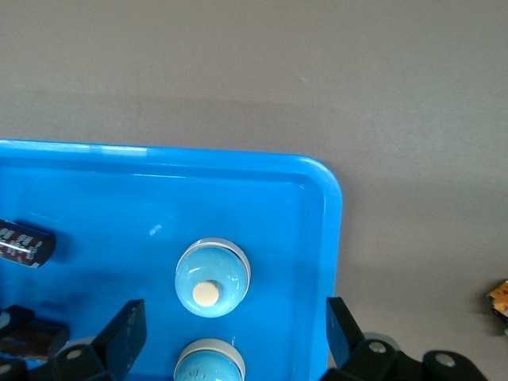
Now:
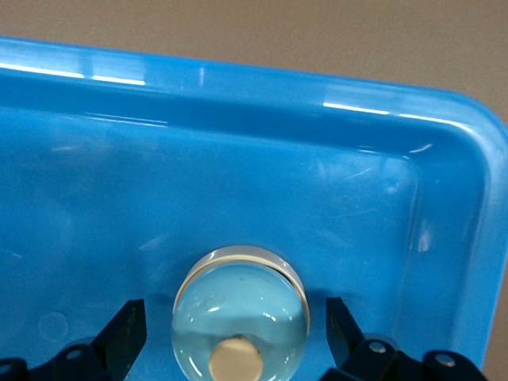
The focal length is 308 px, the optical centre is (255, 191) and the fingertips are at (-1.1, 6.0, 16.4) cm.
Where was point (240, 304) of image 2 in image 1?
[209, 267]
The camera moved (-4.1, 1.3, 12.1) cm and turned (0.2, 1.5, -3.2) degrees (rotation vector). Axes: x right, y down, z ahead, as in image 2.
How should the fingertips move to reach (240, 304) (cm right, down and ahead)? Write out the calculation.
In image 1: (209, 267)
Lens distortion: small
Corrected for the turn = (209, 267) rotated by (-0.2, -1.5, 3.2) degrees = (196, 266)
Disparity in x = 196 - 240 = -44 px
Pixels from centre = 196 - 255 = -59 px
Depth = (focal length * move right - pixels from centre * move ahead) / disparity = (308 * (-4.1) - (-59) * 12.1) / (-44) = (-1262.8 - (-713.9)) / (-44) = -548.9 / (-44) = 12.5 cm
Right of the camera = (x - centre x) * depth / focal length = (240 - 255) * 12.5 / 308 = -0.6 cm
Down from the camera = (y - centre y) * depth / focal length = (304 - 191) * 12.5 / 308 = 4.6 cm
Offset = (right, down, depth) - fingertips = (-0.6, 4.6, 12.5) - (-1.1, 6.0, 16.4) = (0.5, -1.4, -3.9) cm
Between the fingers? no
